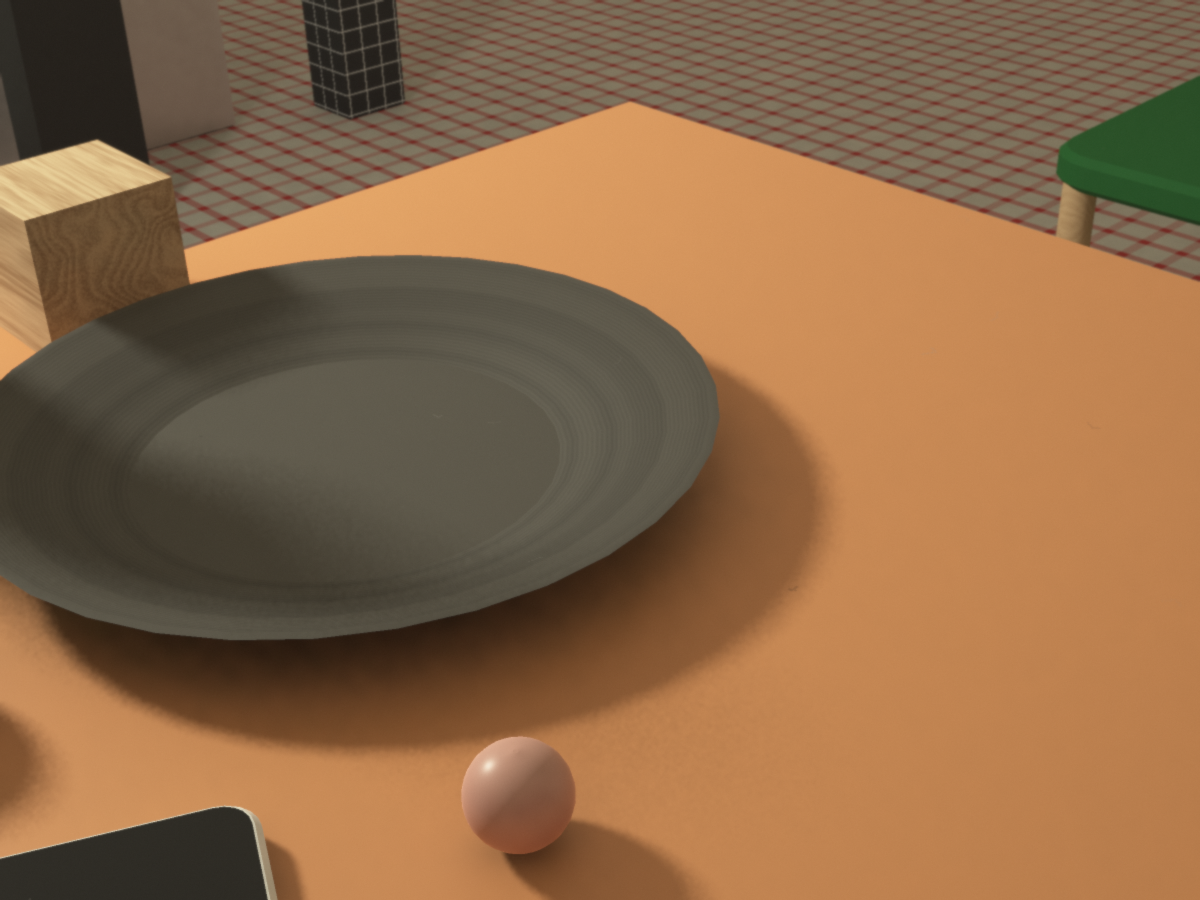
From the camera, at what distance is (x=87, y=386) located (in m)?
0.535

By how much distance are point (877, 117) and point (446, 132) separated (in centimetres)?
73.9

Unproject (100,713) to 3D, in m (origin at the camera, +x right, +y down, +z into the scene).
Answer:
(-0.129, 0.068, 0.411)

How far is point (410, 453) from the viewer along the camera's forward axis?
51.2cm

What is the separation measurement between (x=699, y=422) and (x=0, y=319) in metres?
0.287

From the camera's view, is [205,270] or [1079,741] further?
[205,270]

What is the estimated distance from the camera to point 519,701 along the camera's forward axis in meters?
0.411

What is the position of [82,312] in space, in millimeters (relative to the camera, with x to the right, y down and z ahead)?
(-188, -50, 578)

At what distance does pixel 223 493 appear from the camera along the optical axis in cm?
49.4

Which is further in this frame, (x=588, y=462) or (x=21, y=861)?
(x=588, y=462)

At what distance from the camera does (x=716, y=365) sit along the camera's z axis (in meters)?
0.568

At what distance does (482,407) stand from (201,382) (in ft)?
0.330

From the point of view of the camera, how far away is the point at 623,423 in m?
0.511

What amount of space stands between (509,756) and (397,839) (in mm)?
38

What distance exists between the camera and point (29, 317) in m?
0.582

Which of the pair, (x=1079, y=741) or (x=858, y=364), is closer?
(x=1079, y=741)

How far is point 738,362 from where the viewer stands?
569mm
